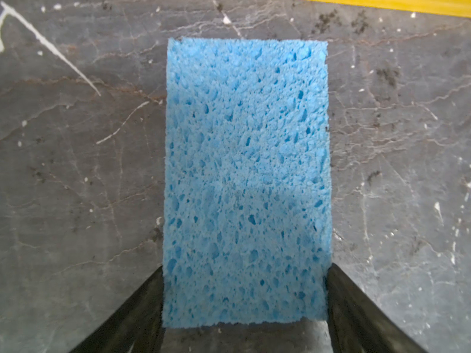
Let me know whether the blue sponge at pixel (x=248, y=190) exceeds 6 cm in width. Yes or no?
yes
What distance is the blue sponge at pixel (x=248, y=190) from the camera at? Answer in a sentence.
In camera coordinates, the blue sponge at pixel (x=248, y=190) has a depth of 8.8 cm.
